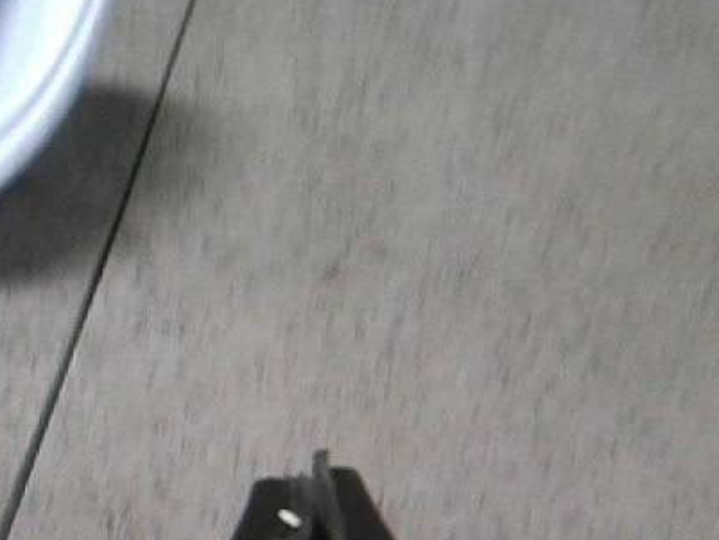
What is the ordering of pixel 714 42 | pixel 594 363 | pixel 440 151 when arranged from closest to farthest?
pixel 594 363 → pixel 440 151 → pixel 714 42

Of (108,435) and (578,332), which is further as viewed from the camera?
(578,332)

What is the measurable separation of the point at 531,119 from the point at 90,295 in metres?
0.202

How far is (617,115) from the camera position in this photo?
398mm

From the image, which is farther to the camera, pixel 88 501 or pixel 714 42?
pixel 714 42

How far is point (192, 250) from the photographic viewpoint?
33.1 centimetres

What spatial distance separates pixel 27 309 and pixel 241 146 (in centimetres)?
11.1

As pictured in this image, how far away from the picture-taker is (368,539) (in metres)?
0.093

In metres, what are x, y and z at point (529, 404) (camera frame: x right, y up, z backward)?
(0.058, -0.046, -0.307)

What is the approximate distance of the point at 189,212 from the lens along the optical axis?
1.118ft

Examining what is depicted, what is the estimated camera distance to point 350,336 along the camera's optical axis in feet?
1.035

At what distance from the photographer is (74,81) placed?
26.9 cm

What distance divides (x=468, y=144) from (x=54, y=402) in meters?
0.198

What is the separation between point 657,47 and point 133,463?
1.005 ft

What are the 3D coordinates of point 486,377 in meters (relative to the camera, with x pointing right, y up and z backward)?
(0.044, -0.038, -0.312)

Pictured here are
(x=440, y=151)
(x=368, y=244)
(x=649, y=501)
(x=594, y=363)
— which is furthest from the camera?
(x=440, y=151)

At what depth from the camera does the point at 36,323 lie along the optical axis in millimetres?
305

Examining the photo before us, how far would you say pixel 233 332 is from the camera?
311 mm

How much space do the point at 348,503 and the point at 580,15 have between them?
38.2 centimetres

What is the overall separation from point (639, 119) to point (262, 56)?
16.7 centimetres

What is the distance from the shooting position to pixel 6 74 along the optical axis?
27.3 centimetres

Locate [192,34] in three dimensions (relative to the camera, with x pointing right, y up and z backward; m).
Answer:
(-0.076, 0.107, -0.401)

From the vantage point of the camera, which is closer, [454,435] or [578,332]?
[454,435]
